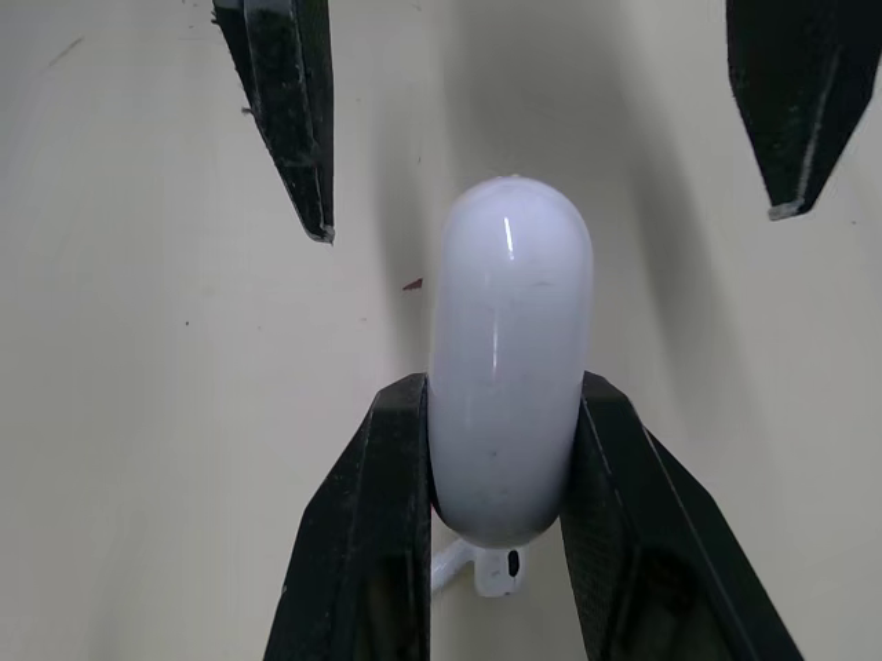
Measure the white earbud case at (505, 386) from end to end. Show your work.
True size ≈ 5.1 cm
Endpoints: (491, 548), (525, 177)
Size in pixels = √((525 − 491)² + (548 − 177)²) = 373 px
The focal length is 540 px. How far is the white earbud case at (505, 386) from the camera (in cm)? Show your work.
Distance = focal length × true size / size in pixels = 540 × 5.1 / 373 = 7.4 cm
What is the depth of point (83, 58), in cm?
18.2
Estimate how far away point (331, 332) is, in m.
0.16
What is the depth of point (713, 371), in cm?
16.2
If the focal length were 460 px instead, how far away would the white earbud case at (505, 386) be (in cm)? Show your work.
Distance = focal length × true size / size in pixels = 460 × 5.1 / 373 = 6.3 cm
